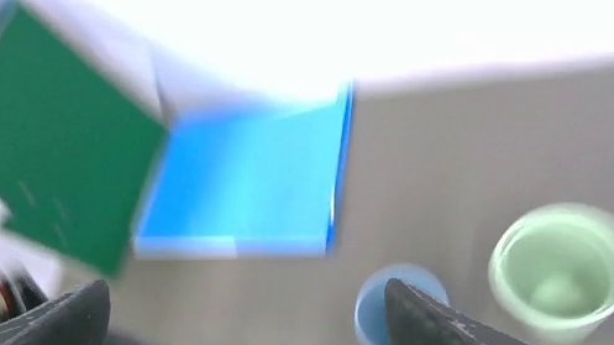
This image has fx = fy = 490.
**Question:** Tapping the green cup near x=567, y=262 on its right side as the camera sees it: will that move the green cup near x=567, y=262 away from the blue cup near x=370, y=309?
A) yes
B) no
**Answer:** B

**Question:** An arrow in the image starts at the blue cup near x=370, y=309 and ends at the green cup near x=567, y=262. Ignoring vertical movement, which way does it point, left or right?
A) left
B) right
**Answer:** B

